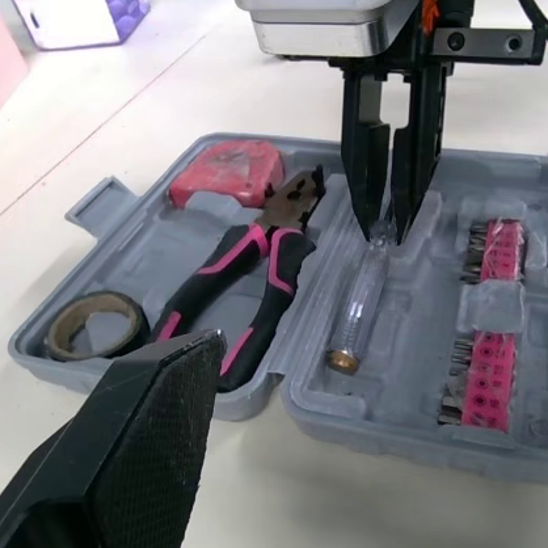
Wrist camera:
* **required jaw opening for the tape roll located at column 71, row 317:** 1.7in
